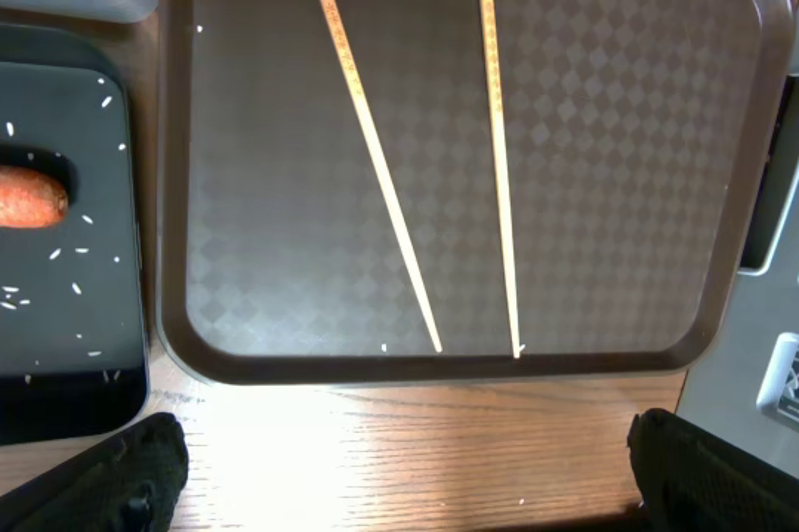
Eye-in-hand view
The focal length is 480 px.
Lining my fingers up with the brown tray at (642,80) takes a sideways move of 6.4 in right.
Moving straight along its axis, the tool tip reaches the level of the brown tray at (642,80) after 11.1 in.
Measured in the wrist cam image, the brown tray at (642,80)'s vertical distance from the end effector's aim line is 1.7 in up.
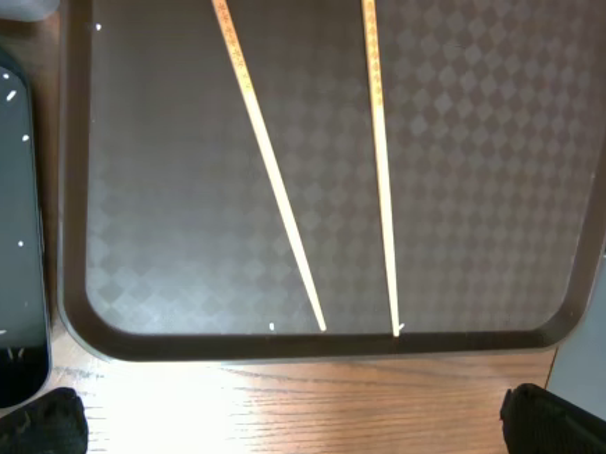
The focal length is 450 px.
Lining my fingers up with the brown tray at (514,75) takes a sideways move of 6.4 in right.
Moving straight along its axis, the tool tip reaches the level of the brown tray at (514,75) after 11.1 in.
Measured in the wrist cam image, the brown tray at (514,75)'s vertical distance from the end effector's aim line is 1.7 in up.
